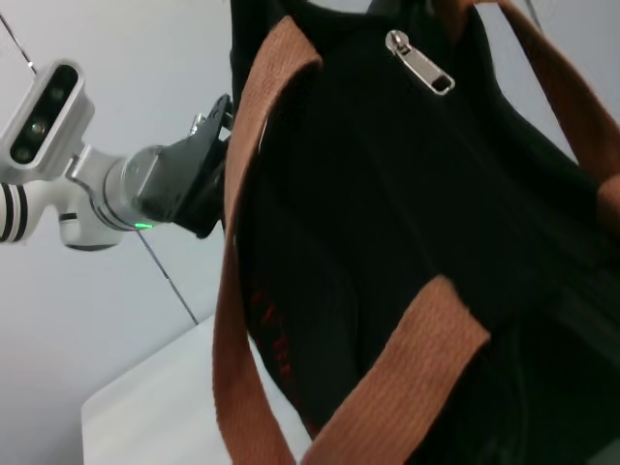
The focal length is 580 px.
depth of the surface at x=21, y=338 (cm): 78.5
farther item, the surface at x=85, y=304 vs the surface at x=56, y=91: surface at x=85, y=304
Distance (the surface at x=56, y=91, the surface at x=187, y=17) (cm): 56.7
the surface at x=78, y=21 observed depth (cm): 79.5
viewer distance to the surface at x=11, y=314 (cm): 77.7
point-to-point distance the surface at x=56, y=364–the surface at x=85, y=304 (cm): 8.8
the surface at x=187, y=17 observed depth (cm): 85.5
